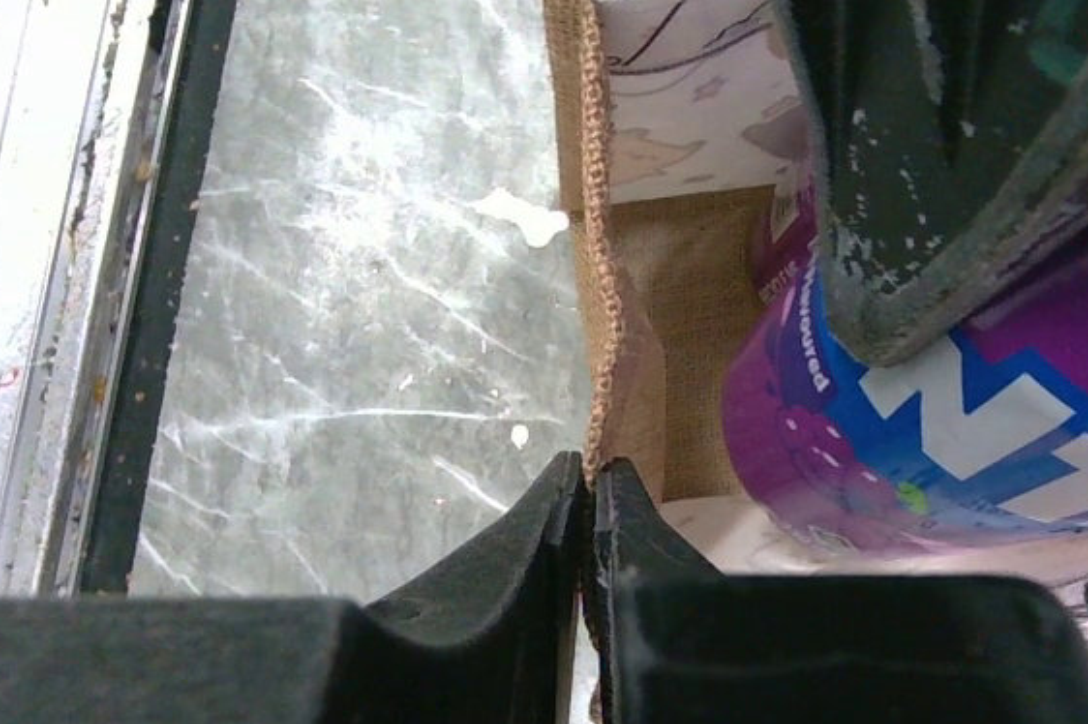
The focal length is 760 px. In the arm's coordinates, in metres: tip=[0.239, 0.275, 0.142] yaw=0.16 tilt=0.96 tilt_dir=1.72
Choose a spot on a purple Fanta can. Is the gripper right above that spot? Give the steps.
Purple Fanta can: at (1063, 413)
Going straight down, the gripper lands at: (608, 454)
Error right in the image ≈ 0.050 m
Error up in the image ≈ 0.008 m
Image right, in the arm's axes = (cos(yaw), sin(yaw)) = (cos(0.16), sin(0.16)) = (0.987, 0.159)
Image up, in the arm's axes = (-sin(yaw), cos(yaw)) = (-0.159, 0.987)
Move = error right * image right + error up * image up = 0.050 * (0.987, 0.159) + 0.008 * (-0.159, 0.987) = (0.048, 0.016) m
New position = tip + move = (0.239, 0.275) + (0.048, 0.016) = (0.287, 0.291) m
Length of the move = sqrt(0.048^2 + 0.016^2) = 0.051 m
Lined up (within 0.02 m)? 0.051 >= 0.02, so no
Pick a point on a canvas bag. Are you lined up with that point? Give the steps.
Canvas bag: at (680, 122)
Going straight down, the gripper lands at: (608, 454)
Error right in the image ≈ 0.017 m
Error up in the image ≈ 0.083 m
Image right, in the arm's axes = (cos(yaw), sin(yaw)) = (cos(0.16), sin(0.16)) = (0.987, 0.159)
Image up, in the arm's axes = (-sin(yaw), cos(yaw)) = (-0.159, 0.987)
Move = error right * image right + error up * image up = 0.017 * (0.987, 0.159) + 0.083 * (-0.159, 0.987) = (0.004, 0.085) m
New position = tip + move = (0.239, 0.275) + (0.004, 0.085) = (0.243, 0.360) m
Length of the move = sqrt(0.004^2 + 0.085^2) = 0.085 m
Lined up (within 0.02 m)? 0.085 >= 0.02, so no
